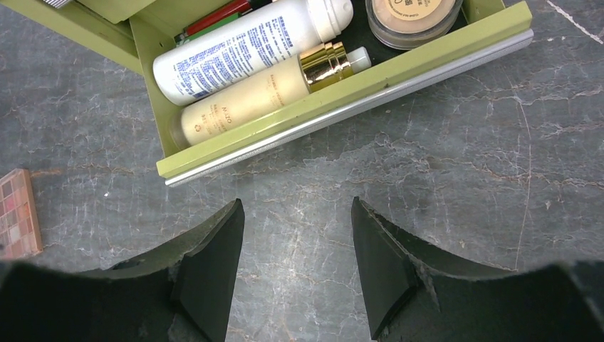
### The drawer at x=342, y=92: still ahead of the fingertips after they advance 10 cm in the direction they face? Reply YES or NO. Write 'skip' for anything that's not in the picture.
NO

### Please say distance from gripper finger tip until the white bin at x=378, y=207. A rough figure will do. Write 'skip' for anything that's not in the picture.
skip

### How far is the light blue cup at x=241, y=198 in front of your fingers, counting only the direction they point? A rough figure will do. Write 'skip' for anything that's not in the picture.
skip

